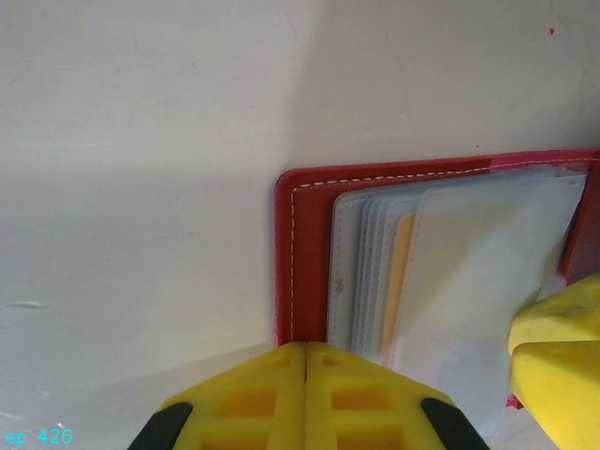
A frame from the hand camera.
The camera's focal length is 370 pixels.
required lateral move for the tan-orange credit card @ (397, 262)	right
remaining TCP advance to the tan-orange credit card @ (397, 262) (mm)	6
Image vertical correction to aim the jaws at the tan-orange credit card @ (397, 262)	up
